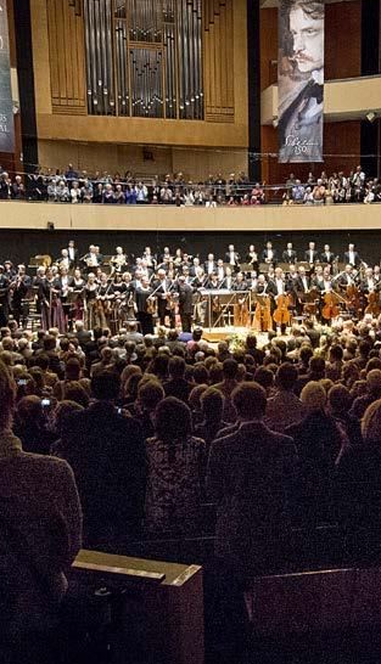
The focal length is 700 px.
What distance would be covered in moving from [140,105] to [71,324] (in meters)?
10.7

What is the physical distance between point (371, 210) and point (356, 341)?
1371 centimetres

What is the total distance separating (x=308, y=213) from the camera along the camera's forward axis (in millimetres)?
21032

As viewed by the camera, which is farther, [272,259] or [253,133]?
[253,133]

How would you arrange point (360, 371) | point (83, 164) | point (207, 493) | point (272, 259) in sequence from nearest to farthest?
point (207, 493) → point (360, 371) → point (272, 259) → point (83, 164)

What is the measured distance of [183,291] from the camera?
1493 centimetres

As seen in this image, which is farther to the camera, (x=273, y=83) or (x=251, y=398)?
(x=273, y=83)

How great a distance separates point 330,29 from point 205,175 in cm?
647

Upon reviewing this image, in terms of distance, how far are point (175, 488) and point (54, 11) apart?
21549mm

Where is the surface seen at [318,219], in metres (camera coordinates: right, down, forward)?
(3.86, -3.39, 21.06)

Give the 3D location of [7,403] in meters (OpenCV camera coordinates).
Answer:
(-0.58, 0.23, 2.25)

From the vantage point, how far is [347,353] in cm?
706

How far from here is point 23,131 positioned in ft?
73.2

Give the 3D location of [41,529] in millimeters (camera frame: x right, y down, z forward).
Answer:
(-423, 565, 1993)

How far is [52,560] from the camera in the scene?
2.01 meters

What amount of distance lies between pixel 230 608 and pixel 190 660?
1.41 meters

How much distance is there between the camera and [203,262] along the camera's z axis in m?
22.0

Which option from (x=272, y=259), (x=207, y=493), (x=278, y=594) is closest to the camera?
(x=278, y=594)

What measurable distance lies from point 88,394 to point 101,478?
4.01 ft

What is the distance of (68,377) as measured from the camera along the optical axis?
6.16 metres

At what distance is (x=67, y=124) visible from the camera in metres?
22.6

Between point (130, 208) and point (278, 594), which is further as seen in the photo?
point (130, 208)

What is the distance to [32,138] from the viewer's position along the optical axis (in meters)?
22.4
